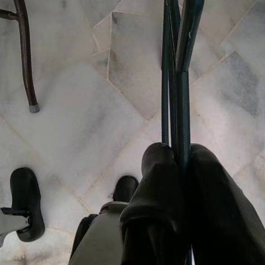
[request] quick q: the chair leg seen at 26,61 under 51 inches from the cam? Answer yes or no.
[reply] yes
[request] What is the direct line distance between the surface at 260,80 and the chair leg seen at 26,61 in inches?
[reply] 24.8 inches
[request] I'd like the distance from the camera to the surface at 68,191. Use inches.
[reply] 24.5 inches
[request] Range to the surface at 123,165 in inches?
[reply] 24.5 inches
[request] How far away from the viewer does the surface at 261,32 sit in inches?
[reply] 25.4 inches
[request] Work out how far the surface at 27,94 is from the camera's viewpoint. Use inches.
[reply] 23.1 inches
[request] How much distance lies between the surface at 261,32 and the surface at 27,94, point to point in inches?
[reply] 26.8 inches
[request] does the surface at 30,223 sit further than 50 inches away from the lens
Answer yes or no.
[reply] no
